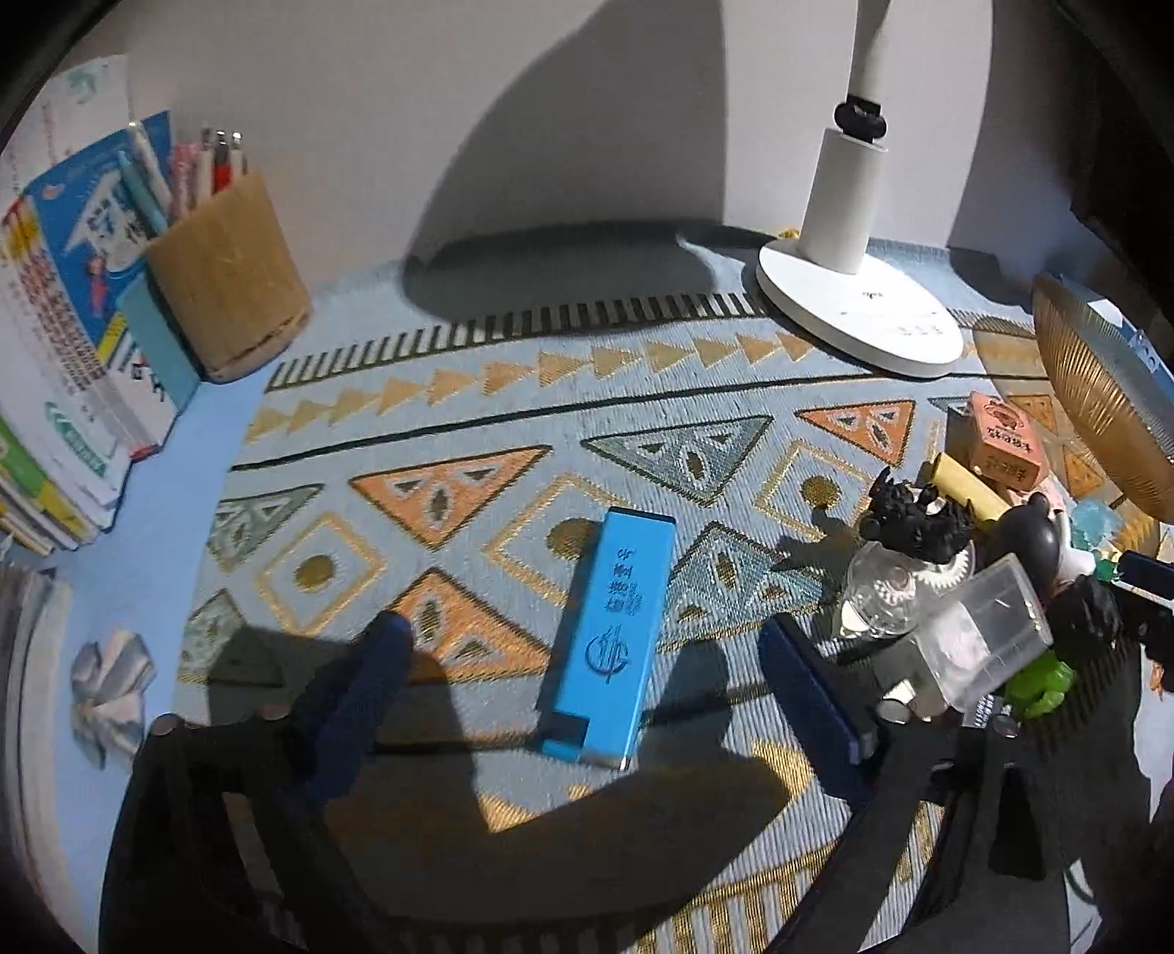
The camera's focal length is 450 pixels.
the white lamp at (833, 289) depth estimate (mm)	231
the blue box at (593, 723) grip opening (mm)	23
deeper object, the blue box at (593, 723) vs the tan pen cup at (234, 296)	tan pen cup
